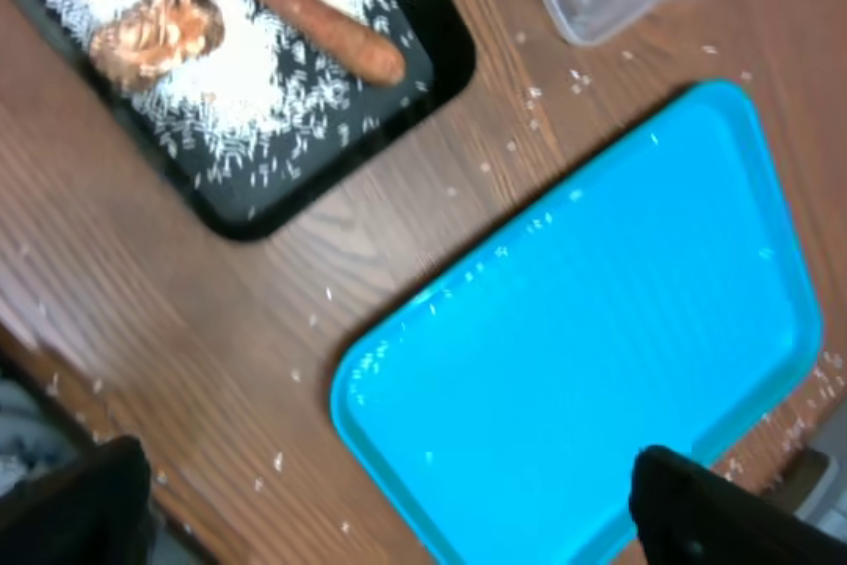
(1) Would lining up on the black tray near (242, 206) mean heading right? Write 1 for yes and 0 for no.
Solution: 0
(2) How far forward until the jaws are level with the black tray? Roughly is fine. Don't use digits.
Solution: twenty-two centimetres
